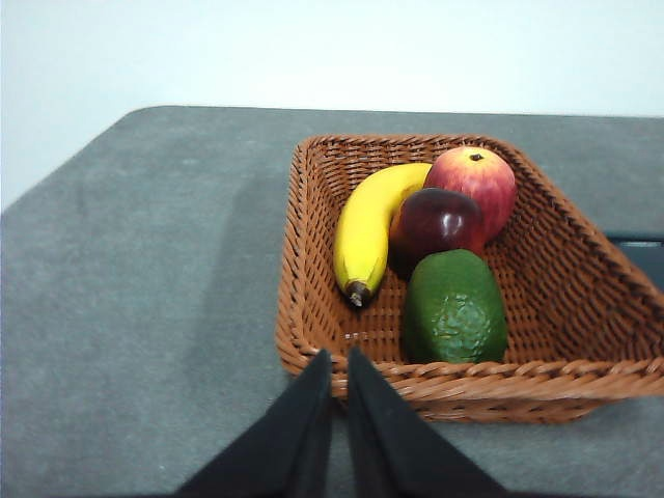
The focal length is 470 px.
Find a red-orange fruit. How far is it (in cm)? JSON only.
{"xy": [478, 180], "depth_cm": 33.6}
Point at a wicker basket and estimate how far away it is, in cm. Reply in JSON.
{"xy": [310, 312], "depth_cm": 23.8}
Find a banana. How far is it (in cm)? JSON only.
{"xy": [368, 227], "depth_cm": 32.1}
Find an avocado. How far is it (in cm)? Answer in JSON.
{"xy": [455, 307], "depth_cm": 23.6}
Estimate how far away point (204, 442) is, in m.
0.23
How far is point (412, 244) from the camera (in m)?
0.31
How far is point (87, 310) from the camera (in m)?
0.31
